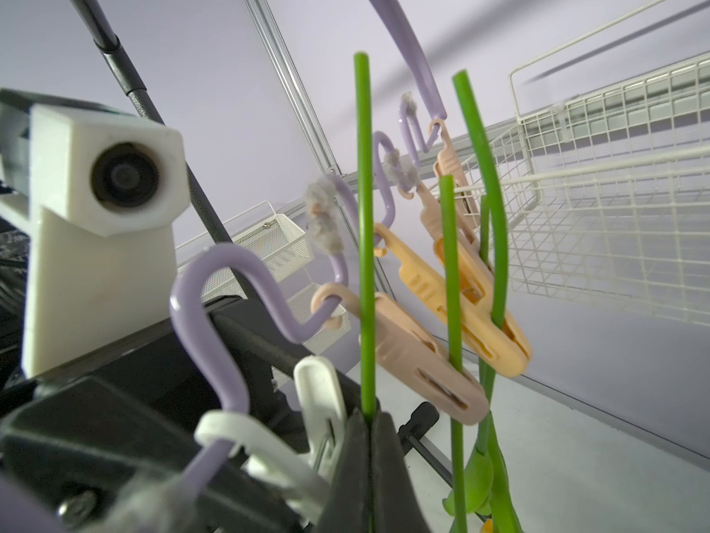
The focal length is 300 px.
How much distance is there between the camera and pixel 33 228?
9.0cm

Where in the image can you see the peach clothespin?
(417,359)

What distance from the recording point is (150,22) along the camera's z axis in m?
0.545

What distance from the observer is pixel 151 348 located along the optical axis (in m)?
0.107

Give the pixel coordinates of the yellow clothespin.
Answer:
(473, 314)

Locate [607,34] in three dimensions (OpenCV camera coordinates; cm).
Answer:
(20.5, -17.5, 22.9)

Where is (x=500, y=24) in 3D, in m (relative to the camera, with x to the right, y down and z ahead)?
(0.145, -0.224, 0.286)

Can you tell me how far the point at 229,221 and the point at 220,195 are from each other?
51 millimetres

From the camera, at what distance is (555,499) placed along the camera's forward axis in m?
0.359

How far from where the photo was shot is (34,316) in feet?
0.311

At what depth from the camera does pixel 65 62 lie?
0.504 metres

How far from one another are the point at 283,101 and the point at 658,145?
643 millimetres

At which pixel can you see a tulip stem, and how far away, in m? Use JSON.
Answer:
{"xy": [365, 230], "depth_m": 0.087}

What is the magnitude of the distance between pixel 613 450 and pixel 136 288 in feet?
1.734

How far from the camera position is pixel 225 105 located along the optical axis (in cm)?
61.2

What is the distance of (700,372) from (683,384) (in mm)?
26

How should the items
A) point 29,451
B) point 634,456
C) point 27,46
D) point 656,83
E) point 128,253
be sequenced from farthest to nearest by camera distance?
point 27,46 → point 634,456 → point 656,83 → point 128,253 → point 29,451

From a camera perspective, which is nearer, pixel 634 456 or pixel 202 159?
pixel 634 456

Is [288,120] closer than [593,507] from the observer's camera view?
No

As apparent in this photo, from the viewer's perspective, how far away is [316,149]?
0.694 metres
